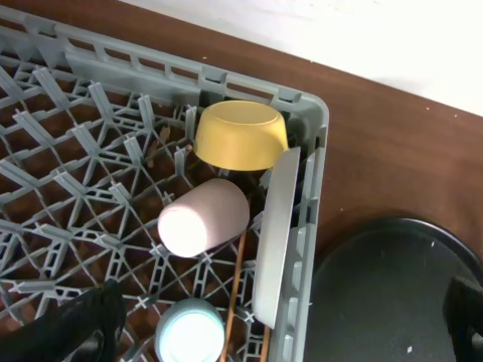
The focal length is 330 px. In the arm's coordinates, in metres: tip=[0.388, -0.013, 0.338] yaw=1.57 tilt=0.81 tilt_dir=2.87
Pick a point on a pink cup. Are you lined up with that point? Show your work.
Pink cup: pixel (203, 217)
Where the gripper would land, going straight down: (210, 290)
Offset right in the picture ≈ -0.018 m
Offset up in the picture ≈ 0.071 m
Picture right, in the arm's axes = (cos(yaw), sin(yaw)) = (cos(1.57), sin(1.57)) = (0.001, 1.000)
Picture up, in the arm's axes = (-sin(yaw), cos(yaw)) = (-1.000, 0.001)
Move = offset right · picture right + offset up · picture up = -0.018 · (0.001, 1.000) + 0.071 · (-1.000, 0.001) = (-0.071, -0.018) m
Target = tip + move = (0.388, -0.013) + (-0.071, -0.018) = (0.317, -0.031) m
Distance to move = √((-0.071)² + (-0.018)²) = 0.073 m
Lined up (within 0.02 m)? 0.073 ≥ 0.02, so no
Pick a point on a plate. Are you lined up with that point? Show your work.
Plate: pixel (278, 236)
Where the gripper would land, going straight down: (210, 290)
Offset right in the picture ≈ 0.041 m
Offset up in the picture ≈ 0.044 m
Picture right, in the arm's axes = (cos(yaw), sin(yaw)) = (cos(1.57), sin(1.57)) = (0.001, 1.000)
Picture up, in the arm's axes = (-sin(yaw), cos(yaw)) = (-1.000, 0.001)
Move = offset right · picture right + offset up · picture up = 0.041 · (0.001, 1.000) + 0.044 · (-1.000, 0.001) = (-0.044, 0.041) m
Target = tip + move = (0.388, -0.013) + (-0.044, 0.041) = (0.344, 0.028) m
Distance to move = √((-0.044)² + 0.041²) = 0.060 m
Lined up (within 0.02 m)? 0.060 ≥ 0.02, so no
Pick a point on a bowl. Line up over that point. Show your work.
Bowl: pixel (240, 135)
Where the gripper would land, going straight down: (210, 290)
Offset right in the picture ≈ 0.014 m
Offset up in the picture ≈ 0.166 m
Picture right, in the arm's axes = (cos(yaw), sin(yaw)) = (cos(1.57), sin(1.57)) = (0.001, 1.000)
Picture up, in the arm's axes = (-sin(yaw), cos(yaw)) = (-1.000, 0.001)
Move = offset right · picture right + offset up · picture up = 0.014 · (0.001, 1.000) + 0.166 · (-1.000, 0.001) = (-0.166, 0.014) m
Target = tip + move = (0.388, -0.013) + (-0.166, 0.014) = (0.222, 0.001) m
Distance to move = √((-0.166)² + 0.014²) = 0.167 m
Already lined up (within 0.02 m)? 0.167 ≥ 0.02, so no
